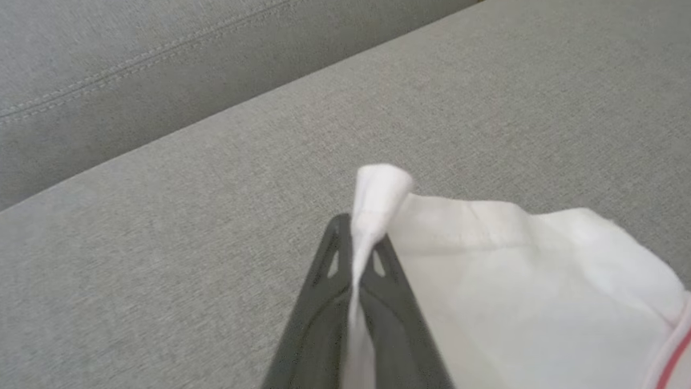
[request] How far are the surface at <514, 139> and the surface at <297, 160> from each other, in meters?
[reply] Approximately 0.115 meters
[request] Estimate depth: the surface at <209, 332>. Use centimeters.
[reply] Approximately 16.1 centimeters
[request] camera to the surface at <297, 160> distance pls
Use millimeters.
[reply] Approximately 208 millimeters
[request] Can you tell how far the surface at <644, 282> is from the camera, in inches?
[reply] Approximately 6.2 inches
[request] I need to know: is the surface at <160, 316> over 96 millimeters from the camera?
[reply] Yes
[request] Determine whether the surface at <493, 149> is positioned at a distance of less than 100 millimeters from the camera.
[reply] No
